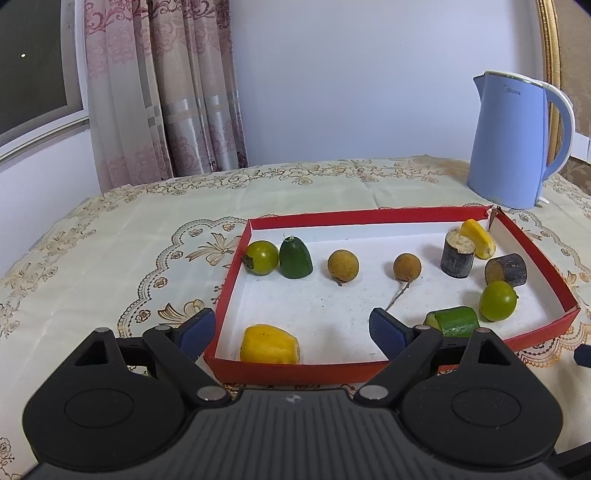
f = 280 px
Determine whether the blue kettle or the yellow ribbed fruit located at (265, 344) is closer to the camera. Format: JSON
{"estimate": "yellow ribbed fruit"}
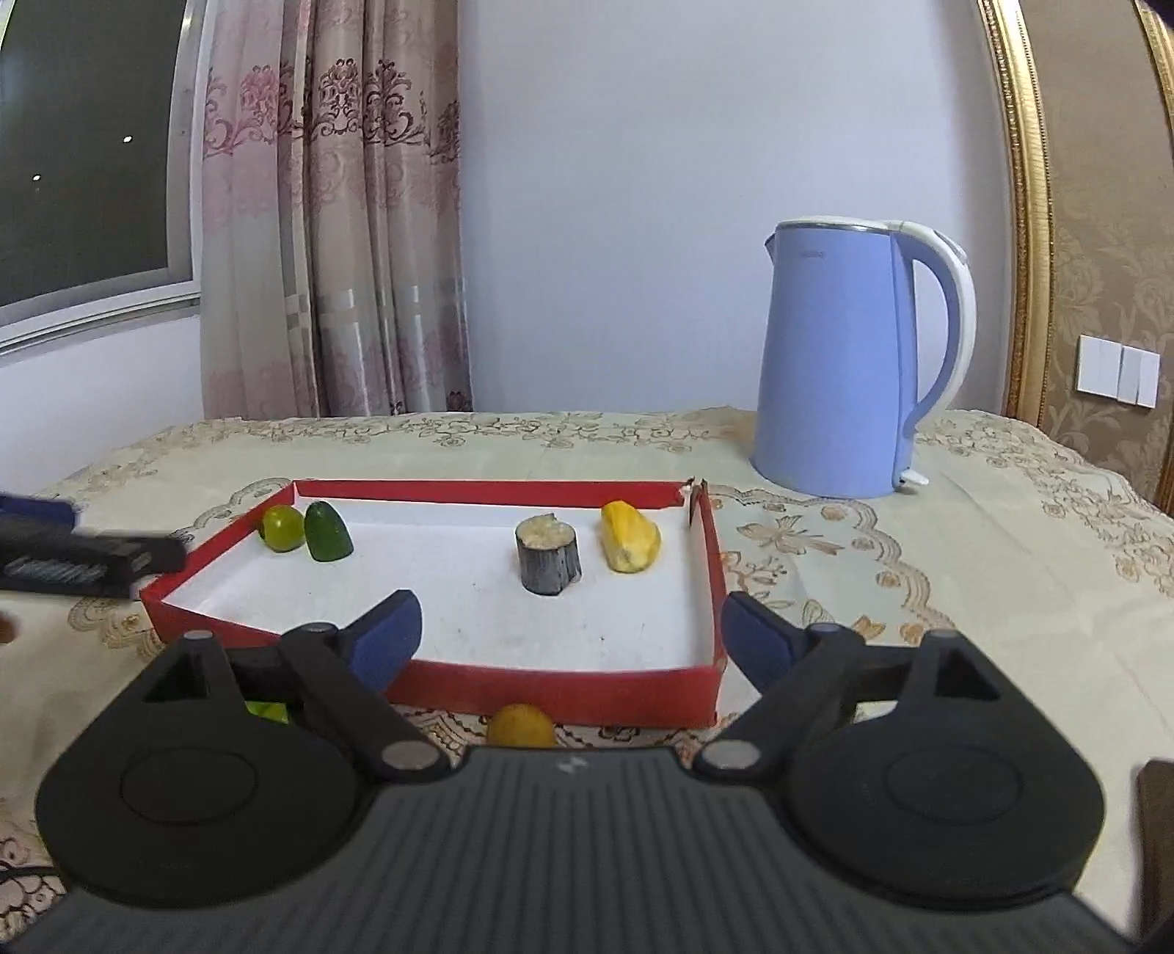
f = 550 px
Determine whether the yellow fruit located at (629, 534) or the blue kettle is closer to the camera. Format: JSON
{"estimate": "yellow fruit"}
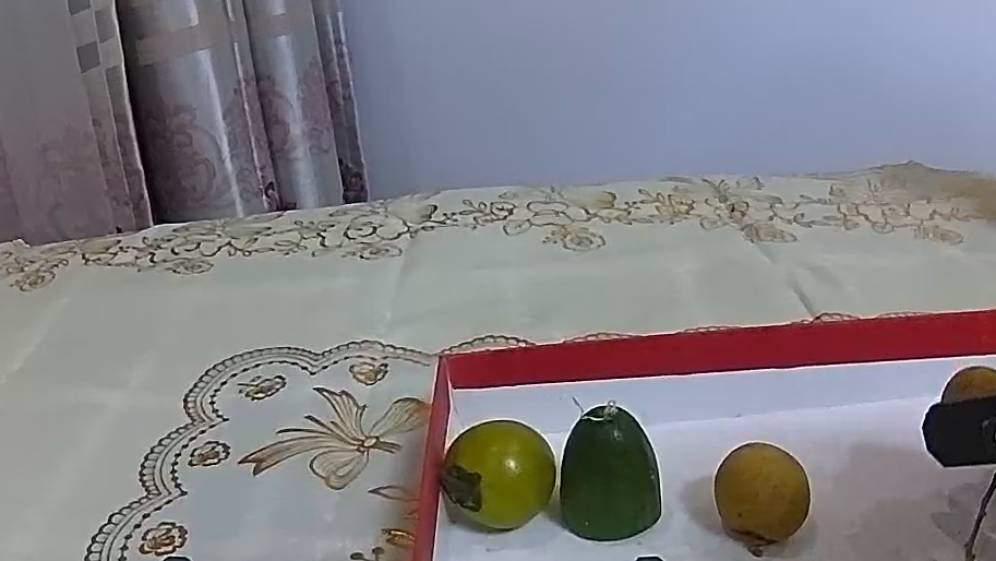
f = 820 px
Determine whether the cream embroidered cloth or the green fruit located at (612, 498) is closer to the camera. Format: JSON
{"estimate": "green fruit"}
